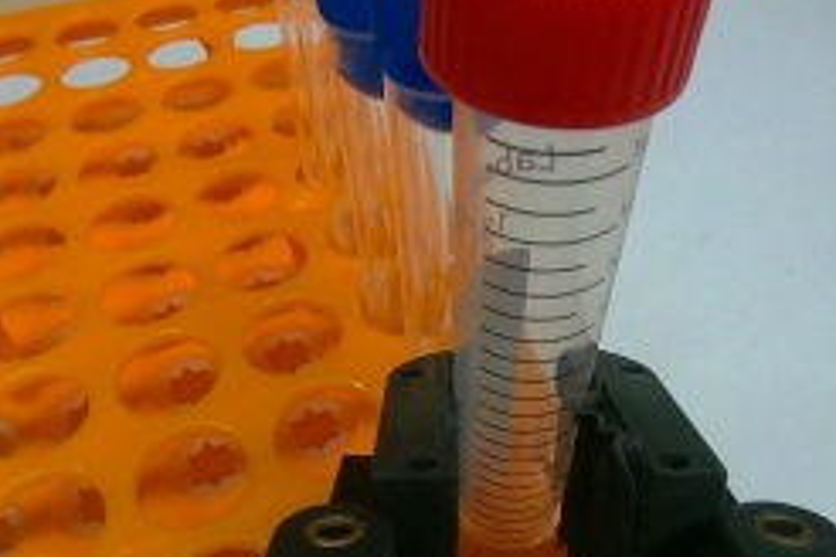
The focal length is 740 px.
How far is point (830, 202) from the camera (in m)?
0.231
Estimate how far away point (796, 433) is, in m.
0.177
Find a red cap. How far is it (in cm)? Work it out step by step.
Pixel: (562, 56)
Edges: (423, 56), (691, 56)
Size in the image = 691 - 423 = 268 px
Physical size: about 1.9 cm
Distance = focal length * physical size / size in the image = 740 * 1.9 / 268 = 5.2 cm
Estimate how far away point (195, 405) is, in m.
0.126
